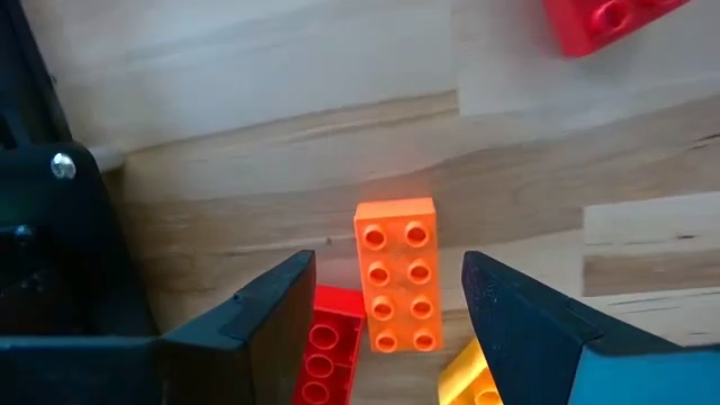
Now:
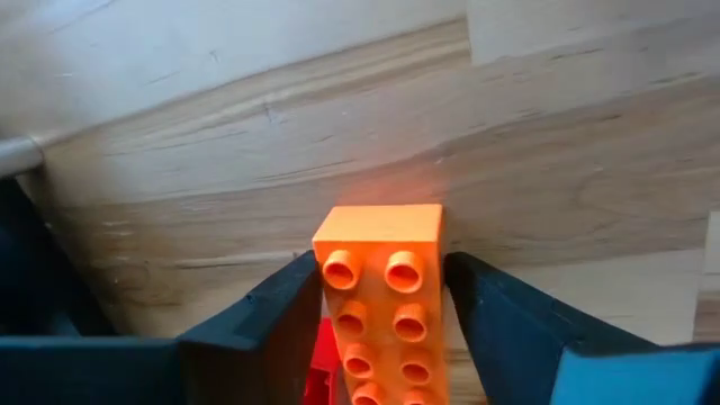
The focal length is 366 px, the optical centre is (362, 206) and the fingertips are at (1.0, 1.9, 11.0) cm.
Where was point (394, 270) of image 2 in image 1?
[410, 233]
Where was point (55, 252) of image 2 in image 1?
[119, 240]
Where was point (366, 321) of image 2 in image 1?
[389, 272]
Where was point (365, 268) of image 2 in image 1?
[390, 235]
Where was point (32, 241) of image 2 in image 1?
[104, 233]
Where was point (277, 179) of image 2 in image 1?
[325, 183]
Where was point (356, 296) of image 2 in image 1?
[384, 254]
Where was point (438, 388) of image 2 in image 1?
[434, 323]
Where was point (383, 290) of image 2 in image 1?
[400, 251]
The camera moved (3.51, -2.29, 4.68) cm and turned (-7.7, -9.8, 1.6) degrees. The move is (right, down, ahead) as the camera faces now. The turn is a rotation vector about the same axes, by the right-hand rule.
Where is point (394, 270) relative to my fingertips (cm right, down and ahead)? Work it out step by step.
Same point in image 1: (410, 233)
Lens distortion: small
Corrected for the turn = (410, 233) rotated by (7.7, 9.8, -1.6) degrees = (476, 181)
Shift in y = 181 - 270 = -89 px
Pixels from centre = 181 - 206 = -25 px
Depth = (focal length * move down - pixels from centre * move ahead) / shift = (366 * (-2.29) - (-25) * 4.68) / (-89) = (-838.14 - (-117)) / (-89) = -721.14 / (-89) = 8.1 cm
Right of the camera = (x - centre x) * depth / focal length = (394 - 362) * 8.1 / 366 = 0.7 cm
Down from the camera = (y - centre y) * depth / focal length = (270 - 206) * 8.1 / 366 = 1.4 cm
From the fingertips = (right, down, depth) - fingertips = (0.7, 1.4, 8.1) - (1.0, 1.9, 11.0) = (-0.3, -0.5, -2.9) cm
Between the fingers? maybe
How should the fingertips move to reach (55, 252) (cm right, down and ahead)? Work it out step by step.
Same point in image 1: (119, 240)
Lens distortion: small
Corrected for the turn = (119, 240) rotated by (7.7, 9.8, -1.6) degrees = (202, 195)
Shift in x = 202 - 55 = 147 px
Pixels from centre = 202 - 362 = -160 px
Depth = (focal length * move right - pixels from centre * move ahead) / shift = (366 * 3.51 - (-160) * 4.68) / 147 = (1284.66 - (-748.8)) / 147 = 2033.46 / 147 = 13.8 cm
Right of the camera ~ -11.8 cm
Down from the camera ~ 1.8 cm
From the fingertips = (right, down, depth) - fingertips = (-11.8, 1.8, 13.8) - (1.0, 1.9, 11.0) = (-12.8, -0.1, 2.8) cm
Between the fingers? no
